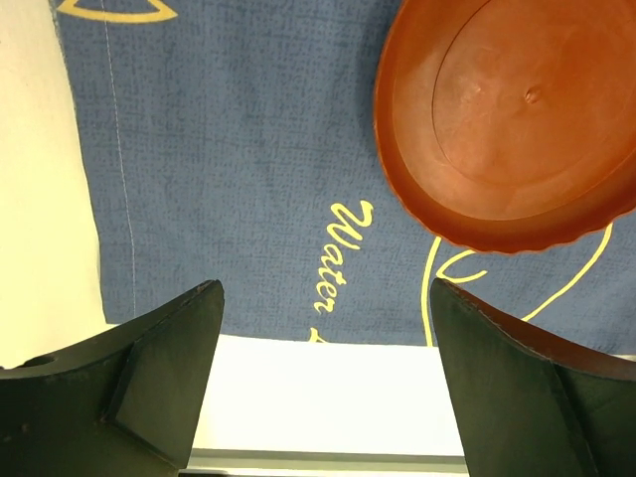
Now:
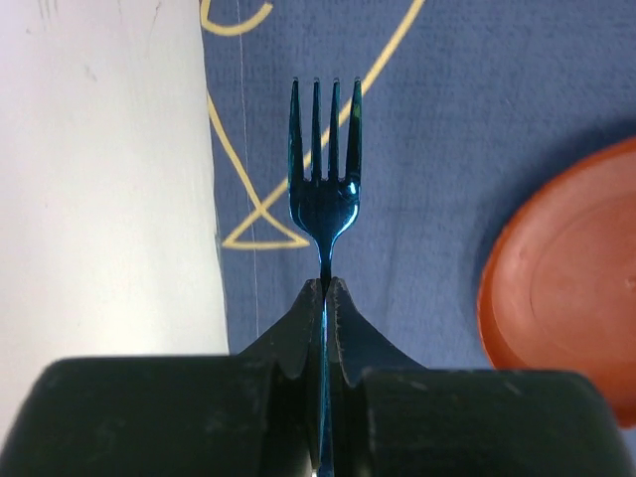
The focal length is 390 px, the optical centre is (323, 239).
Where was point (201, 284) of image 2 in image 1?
[38, 78]
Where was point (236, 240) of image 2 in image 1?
[79, 9]
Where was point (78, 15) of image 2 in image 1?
out of view
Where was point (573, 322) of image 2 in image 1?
[474, 141]
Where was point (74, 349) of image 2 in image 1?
out of view
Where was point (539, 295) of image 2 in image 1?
[441, 105]
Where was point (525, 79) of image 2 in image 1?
out of view
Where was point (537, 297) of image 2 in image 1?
[439, 108]
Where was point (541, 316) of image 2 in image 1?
[442, 132]
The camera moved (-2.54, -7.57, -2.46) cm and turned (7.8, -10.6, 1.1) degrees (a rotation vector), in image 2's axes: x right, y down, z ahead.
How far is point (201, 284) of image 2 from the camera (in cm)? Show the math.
Match in image 1: (38, 78)
Lens distortion: small
Corrected for the turn = (38, 78) rotated by (-7.8, 10.6, -1.1) degrees = (143, 154)
Parallax in y = 154 - 284 = -130 px
Pixels from centre = 154 - 239 = -85 px
Depth = (focal length · move down - pixels from centre · move ahead) / parallax = (390 · (-7.57) - (-85) · (-2.46)) / (-130) = (-2952.3 - 209.1) / (-130) = -3161.4 / (-130) = 24.3 cm
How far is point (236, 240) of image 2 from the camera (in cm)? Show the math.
Match in image 1: (79, 9)
Lens distortion: small
Corrected for the turn = (79, 9) rotated by (-7.8, 10.6, -1.1) degrees = (178, 95)
Parallax in y = 95 - 240 = -145 px
Pixels from centre = 95 - 239 = -144 px
Depth = (focal length · move down - pixels from centre · move ahead) / parallax = (390 · (-7.57) - (-144) · (-2.46)) / (-145) = (-2952.3 - 354.24) / (-145) = -3306.54 / (-145) = 22.8 cm
